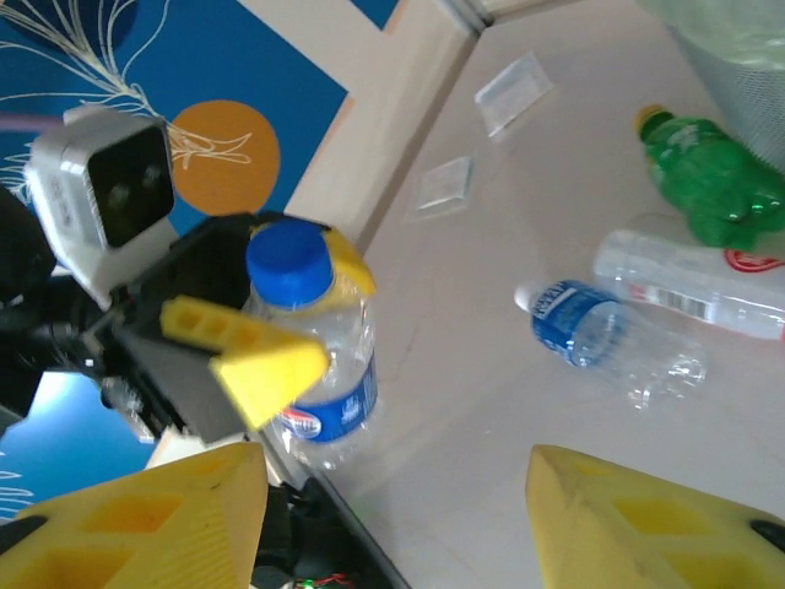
Q1. Relative to the gripper, is the crushed blue-labelled bottle at pixel 589,324 on the left?
A1. no

Q2. Tell me the along-axis distance from the gripper's tips to the crushed blue-labelled bottle at pixel 589,324. (in cm) Digits only.
A2. 25.1

